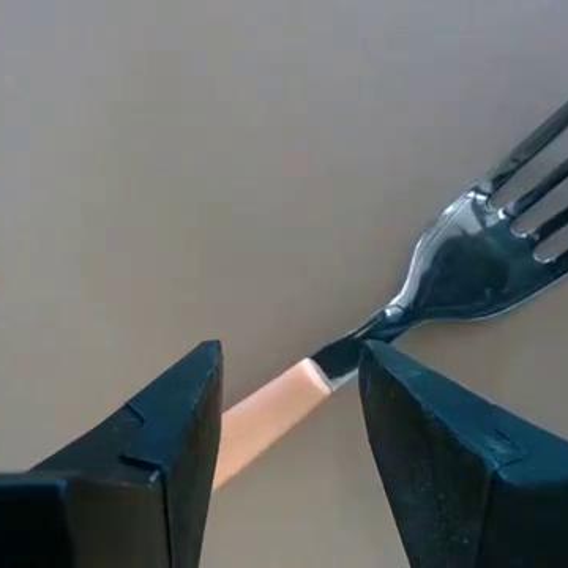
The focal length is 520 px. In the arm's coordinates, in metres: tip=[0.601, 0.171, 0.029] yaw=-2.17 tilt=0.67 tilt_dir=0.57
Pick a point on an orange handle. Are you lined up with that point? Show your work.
Orange handle: at (259, 420)
Where the gripper would land, going straight down: (347, 353)
Offset right in the picture ≈ -0.021 m
Offset up in the picture ≈ -0.019 m
Picture right, in the arm's axes = (cos(yaw), sin(yaw)) = (cos(-2.17), sin(-2.17)) = (-0.564, -0.826)
Picture up, in the arm's axes = (-sin(yaw), cos(yaw)) = (0.826, -0.564)
Move = offset right × picture right + offset up × picture up = -0.021 × (-0.564, -0.826) + (-0.019) × (0.826, -0.564) = (-0.004, 0.028) m
Goal = tip + move = (0.601, 0.171) + (-0.004, 0.028) = (0.597, 0.199) m
Distance to move = √((-0.004)² + 0.028²) = 0.028 m
Lined up (within 0.02 m)? 0.028 ≥ 0.02, so no
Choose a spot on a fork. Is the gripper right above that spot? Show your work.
Fork: at (480, 273)
Where the gripper would land, going straight down: (347, 353)
Offset right in the picture ≈ 0.028 m
Offset up in the picture ≈ 0.021 m
Picture right, in the arm's axes = (cos(yaw), sin(yaw)) = (cos(-2.17), sin(-2.17)) = (-0.564, -0.826)
Picture up, in the arm's axes = (-sin(yaw), cos(yaw)) = (0.826, -0.564)
Move = offset right × picture right + offset up × picture up = 0.028 × (-0.564, -0.826) + 0.021 × (0.826, -0.564) = (0.002, -0.035) m
Goal = tip + move = (0.601, 0.171) + (0.002, -0.035) = (0.603, 0.136) m
Distance to move = √(0.002² + (-0.035)²) = 0.035 m
Lined up (within 0.02 m)? 0.035 ≥ 0.02, so no
